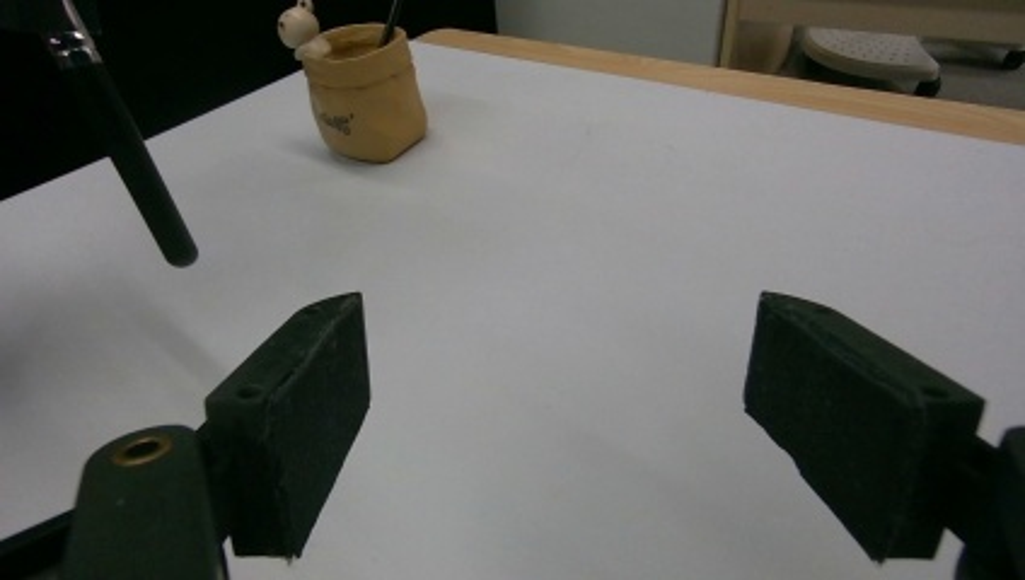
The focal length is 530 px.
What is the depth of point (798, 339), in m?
0.084
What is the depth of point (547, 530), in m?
0.181
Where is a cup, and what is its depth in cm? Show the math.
Pixel: (361, 73)
Edge pixels: (311, 107), (415, 81)
Size in the image = sqrt((415 - 311)^2 + (107 - 81)^2) = 107 px
True size ≈ 7.5 cm
Depth = focal length * true size / size in the image = 530 * 7.5 / 107 = 37.1 cm
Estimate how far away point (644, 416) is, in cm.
20.9
